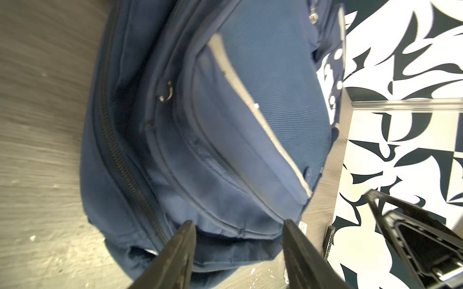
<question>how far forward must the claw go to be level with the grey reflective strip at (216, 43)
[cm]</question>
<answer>About 4.9 centimeters, forward only.</answer>
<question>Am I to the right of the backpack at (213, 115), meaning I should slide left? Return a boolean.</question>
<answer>True</answer>
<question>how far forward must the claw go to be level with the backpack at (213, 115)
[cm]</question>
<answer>That'd be 3.3 centimeters.</answer>
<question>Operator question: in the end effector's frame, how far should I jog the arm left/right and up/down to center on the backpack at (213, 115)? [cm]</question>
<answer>In the end effector's frame, pointing the fingers straight at the backpack at (213, 115) calls for a shift of 1.4 centimeters to the left and 5.6 centimeters up.</answer>
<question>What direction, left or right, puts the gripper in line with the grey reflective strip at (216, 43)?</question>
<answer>I'm going with left.</answer>
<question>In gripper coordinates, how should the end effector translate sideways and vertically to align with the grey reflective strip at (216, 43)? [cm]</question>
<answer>The gripper should go 1.1 centimeters to the left and 9.2 centimeters up.</answer>
